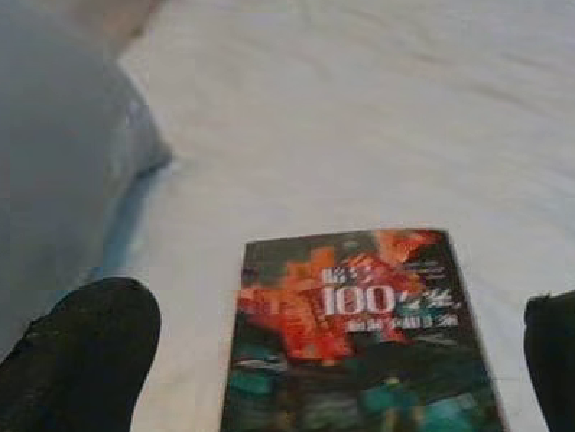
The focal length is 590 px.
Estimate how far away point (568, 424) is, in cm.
8.7
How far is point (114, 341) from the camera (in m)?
0.083
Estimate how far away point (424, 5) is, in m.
0.865
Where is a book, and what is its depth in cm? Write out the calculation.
Location: (363, 419)
Opposite edges: (227, 373), (492, 380)
Size in pixels = √((492 - 227)² + (380 - 373)²) = 265 px
Real size ≈ 14.1 cm
Depth = focal length × real size / size in pixels = 590 × 14.1 / 265 = 31.4 cm
